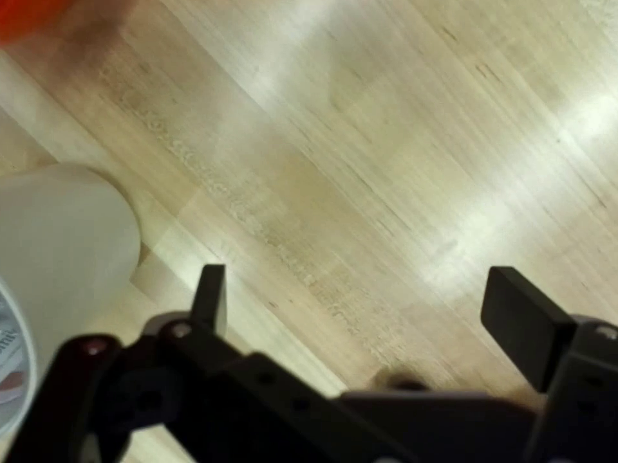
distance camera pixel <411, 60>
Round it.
The camera is 9 inches from pixel <411, 60>.
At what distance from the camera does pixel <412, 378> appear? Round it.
That's 11 inches.
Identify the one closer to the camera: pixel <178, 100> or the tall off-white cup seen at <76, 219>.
The tall off-white cup seen at <76, 219> is nearer the lens.
